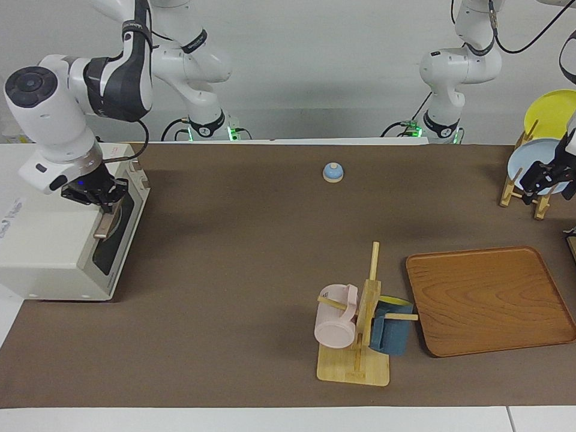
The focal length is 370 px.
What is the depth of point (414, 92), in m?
1.833
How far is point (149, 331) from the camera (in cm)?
87.1
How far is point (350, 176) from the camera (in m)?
1.168
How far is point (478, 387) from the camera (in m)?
0.806
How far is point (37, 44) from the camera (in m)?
1.554
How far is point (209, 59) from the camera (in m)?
1.073
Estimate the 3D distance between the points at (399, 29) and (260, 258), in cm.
118.0
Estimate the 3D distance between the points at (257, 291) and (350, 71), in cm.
121.1
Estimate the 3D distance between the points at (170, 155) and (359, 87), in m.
0.991
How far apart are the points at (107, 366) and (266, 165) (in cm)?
68.1
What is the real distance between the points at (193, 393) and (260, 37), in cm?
138.0
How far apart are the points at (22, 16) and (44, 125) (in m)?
1.344
